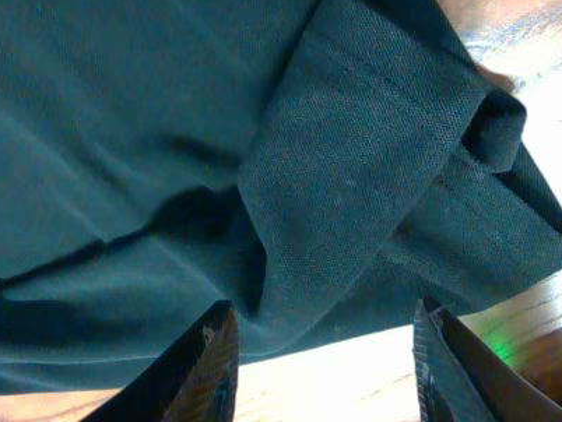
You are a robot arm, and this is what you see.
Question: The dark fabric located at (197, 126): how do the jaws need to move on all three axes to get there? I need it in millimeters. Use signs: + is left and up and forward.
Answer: +54, +7, +111

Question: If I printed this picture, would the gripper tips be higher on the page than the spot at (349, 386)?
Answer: yes

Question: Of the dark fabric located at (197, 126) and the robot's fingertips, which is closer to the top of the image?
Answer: the dark fabric located at (197, 126)

